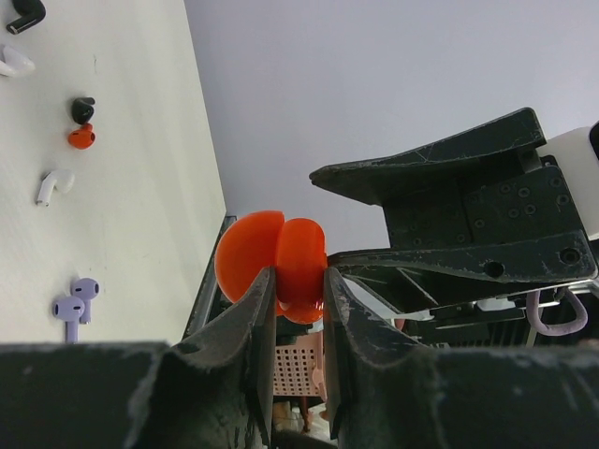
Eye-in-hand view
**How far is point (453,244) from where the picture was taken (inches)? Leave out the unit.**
8.3

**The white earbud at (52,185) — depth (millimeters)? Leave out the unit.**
228

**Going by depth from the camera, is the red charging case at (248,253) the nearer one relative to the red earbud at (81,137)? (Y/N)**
Y

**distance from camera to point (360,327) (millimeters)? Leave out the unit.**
85

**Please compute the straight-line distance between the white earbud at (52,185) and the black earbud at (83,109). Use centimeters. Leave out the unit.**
7.0

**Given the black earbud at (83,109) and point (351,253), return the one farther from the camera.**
black earbud at (83,109)

